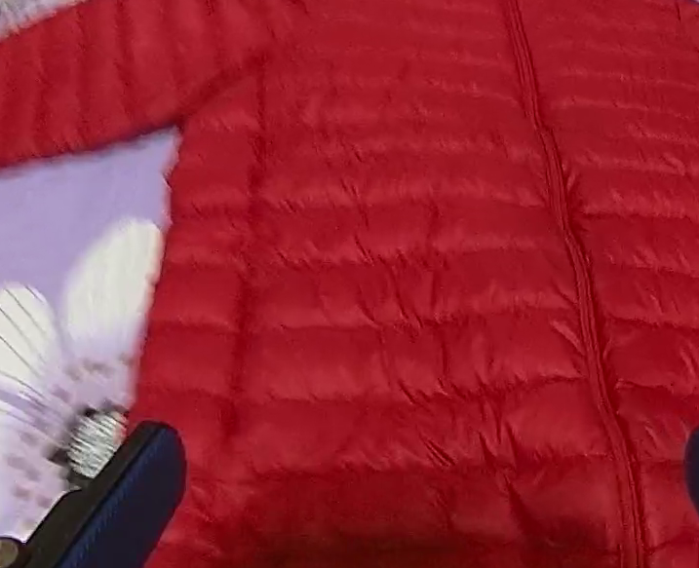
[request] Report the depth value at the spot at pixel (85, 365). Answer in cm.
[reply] 28.3 cm
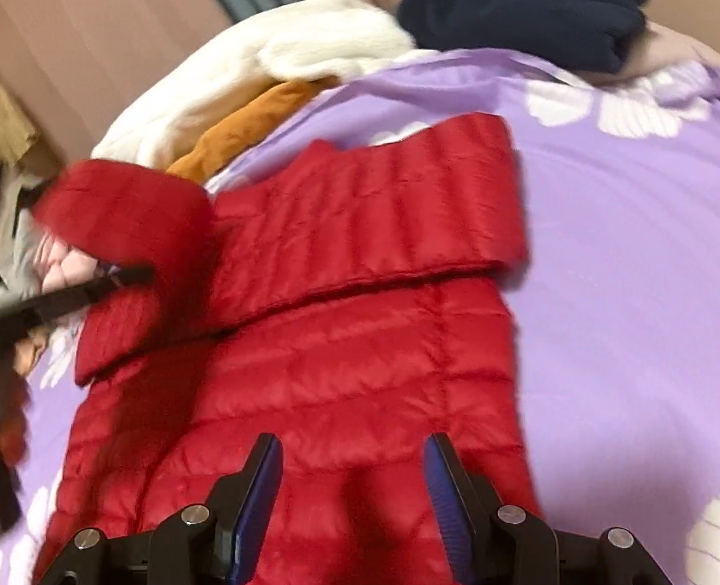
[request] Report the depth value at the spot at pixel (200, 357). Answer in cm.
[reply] 26.2 cm
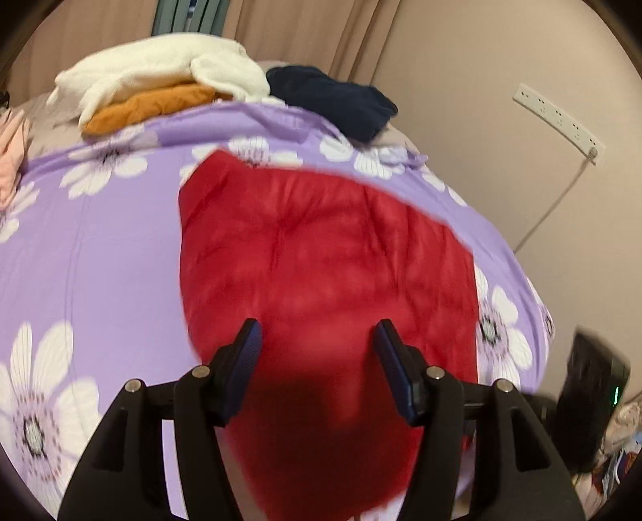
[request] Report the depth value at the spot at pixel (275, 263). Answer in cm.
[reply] 13.7 cm
